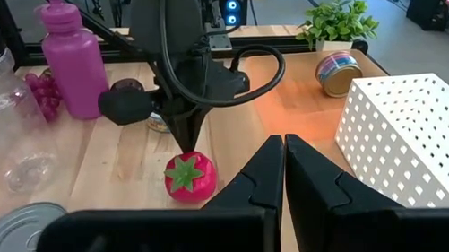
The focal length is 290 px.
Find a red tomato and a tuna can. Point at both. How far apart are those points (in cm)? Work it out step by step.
Red tomato: pixel (189, 169), depth ≈ 35.5 cm
Tuna can: pixel (337, 67), depth ≈ 55.0 cm
Gap in the image plane ≈ 27.4 cm
Depth gap = 55.0 - 35.5 = 19.5 cm
Distance = sqrt(gap in the image plane^2 + depth gap^2) = sqrt(27.4^2 + 19.5^2) = 33.6 cm
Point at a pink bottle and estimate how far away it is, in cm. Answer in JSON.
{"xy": [70, 46], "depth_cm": 41.7}
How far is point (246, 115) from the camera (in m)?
0.529
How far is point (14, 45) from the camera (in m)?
0.574
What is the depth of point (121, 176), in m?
0.403
